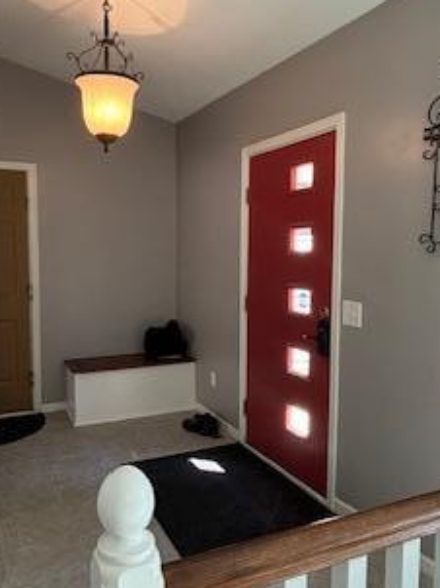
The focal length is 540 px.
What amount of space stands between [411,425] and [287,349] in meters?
1.01

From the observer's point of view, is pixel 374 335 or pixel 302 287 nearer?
pixel 374 335

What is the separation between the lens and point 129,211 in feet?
15.0

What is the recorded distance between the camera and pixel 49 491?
9.86 ft

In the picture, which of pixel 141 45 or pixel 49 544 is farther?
pixel 141 45

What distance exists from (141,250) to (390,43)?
2.76 m

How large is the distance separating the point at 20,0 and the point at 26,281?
81.1 inches

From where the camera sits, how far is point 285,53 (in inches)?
120

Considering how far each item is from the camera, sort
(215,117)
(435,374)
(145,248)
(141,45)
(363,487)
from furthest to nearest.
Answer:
(145,248)
(215,117)
(141,45)
(363,487)
(435,374)

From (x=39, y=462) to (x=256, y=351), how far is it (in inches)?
61.9

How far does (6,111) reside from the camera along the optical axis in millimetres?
4065

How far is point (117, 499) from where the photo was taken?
0.65 metres

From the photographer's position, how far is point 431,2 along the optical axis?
2.21m

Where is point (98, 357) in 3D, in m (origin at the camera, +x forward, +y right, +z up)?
(4.54, -1.05, -0.54)

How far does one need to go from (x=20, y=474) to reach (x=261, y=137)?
2556mm

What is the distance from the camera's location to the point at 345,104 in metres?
2.69

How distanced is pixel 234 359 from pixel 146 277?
1.27 m

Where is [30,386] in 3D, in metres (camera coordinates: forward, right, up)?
(4.32, -1.57, -0.75)

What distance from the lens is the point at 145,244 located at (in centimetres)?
466

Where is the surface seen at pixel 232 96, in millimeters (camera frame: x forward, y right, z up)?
(3698, 76, 1366)

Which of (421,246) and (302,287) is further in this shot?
(302,287)

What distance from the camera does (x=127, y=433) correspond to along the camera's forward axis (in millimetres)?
3948

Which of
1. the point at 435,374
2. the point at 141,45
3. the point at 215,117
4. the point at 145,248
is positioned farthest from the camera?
the point at 145,248
